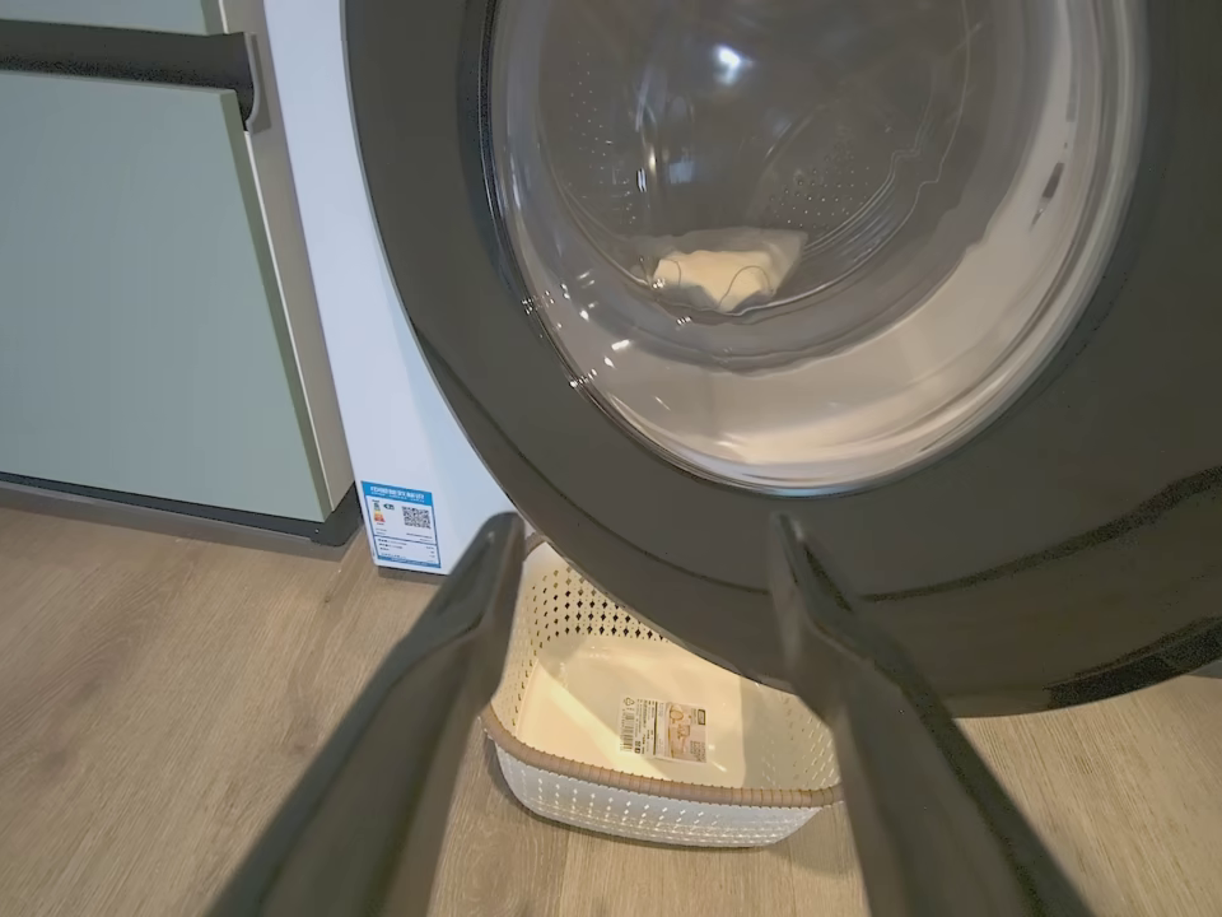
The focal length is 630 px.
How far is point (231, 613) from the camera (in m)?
0.61
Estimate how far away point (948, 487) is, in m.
0.23
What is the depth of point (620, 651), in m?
0.60
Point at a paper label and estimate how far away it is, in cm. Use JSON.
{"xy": [658, 727], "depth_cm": 55.2}
